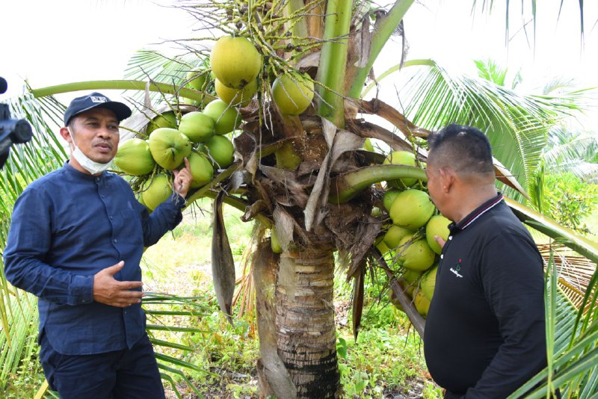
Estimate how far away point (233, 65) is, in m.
1.538
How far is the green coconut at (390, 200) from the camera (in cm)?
206.4
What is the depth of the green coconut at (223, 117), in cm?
197.0
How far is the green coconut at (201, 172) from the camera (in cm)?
191.7
